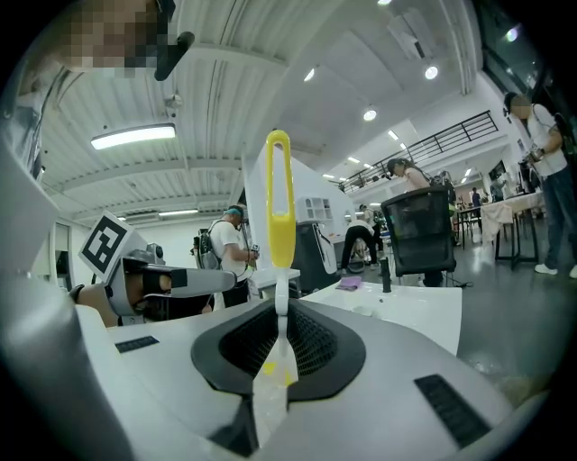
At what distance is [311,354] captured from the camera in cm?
6.9

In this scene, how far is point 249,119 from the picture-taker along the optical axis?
1625 mm

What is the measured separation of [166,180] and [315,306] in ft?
12.293

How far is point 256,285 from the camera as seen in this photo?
4.022 ft

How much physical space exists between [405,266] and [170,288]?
4.223ft

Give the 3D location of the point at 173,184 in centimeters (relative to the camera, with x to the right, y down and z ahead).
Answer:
(-269.1, -110.7, 259.1)

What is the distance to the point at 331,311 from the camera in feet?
0.255

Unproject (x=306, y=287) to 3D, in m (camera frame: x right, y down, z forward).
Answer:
(0.272, 0.781, 1.769)

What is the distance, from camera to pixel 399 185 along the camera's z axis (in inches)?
174.82

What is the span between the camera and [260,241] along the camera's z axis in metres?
2.114

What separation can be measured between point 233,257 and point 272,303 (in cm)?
115.5

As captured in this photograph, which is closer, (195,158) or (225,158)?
(195,158)

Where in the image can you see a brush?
[279, 198]

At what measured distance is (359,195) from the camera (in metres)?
5.866

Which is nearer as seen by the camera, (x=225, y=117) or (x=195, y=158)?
(x=225, y=117)

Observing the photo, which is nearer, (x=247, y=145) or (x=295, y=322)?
(x=295, y=322)

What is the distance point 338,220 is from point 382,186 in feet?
10.195

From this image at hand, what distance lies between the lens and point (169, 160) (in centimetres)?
180.3
